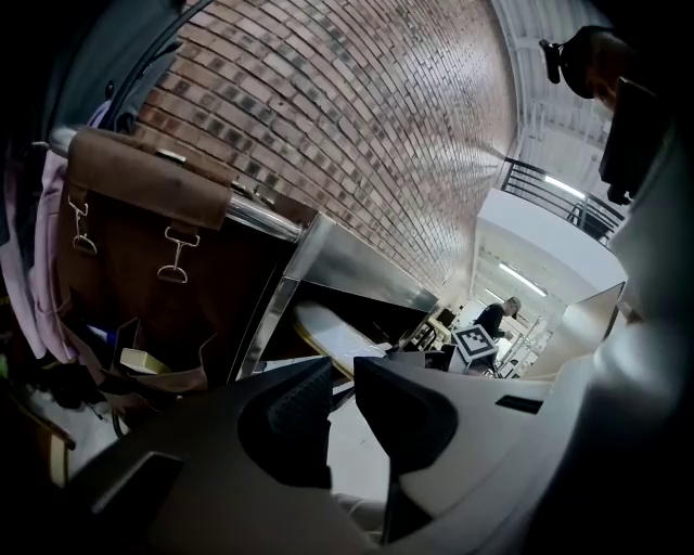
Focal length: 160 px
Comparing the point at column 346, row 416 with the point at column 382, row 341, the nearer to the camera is the point at column 382, row 341.
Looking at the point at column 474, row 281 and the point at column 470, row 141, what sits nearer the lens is the point at column 470, row 141.
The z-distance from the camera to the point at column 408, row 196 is 98.9 centimetres.
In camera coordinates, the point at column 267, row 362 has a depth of 29.8 centimetres.
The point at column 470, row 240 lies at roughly 245.6 centimetres from the camera.
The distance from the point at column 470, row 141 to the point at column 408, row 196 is 106.4 centimetres.
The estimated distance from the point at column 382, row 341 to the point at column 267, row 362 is 54.7 centimetres.
